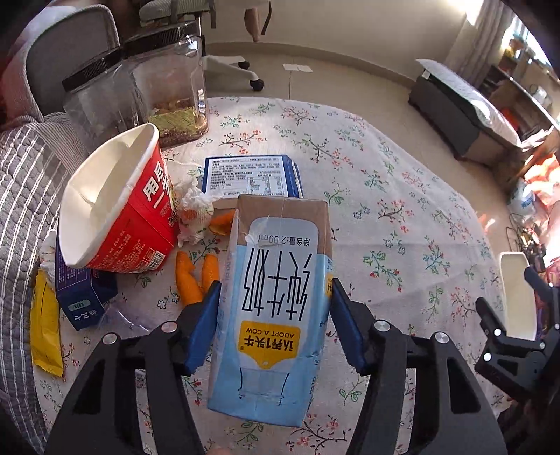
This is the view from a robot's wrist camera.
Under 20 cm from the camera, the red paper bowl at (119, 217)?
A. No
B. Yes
B
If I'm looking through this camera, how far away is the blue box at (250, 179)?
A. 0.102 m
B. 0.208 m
B
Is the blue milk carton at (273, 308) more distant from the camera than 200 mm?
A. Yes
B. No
B
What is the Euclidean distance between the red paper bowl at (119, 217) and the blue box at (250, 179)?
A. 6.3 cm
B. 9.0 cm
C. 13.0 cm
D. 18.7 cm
C
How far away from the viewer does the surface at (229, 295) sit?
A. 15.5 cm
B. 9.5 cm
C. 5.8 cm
B
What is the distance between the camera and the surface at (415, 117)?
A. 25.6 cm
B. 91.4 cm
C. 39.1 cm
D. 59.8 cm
B
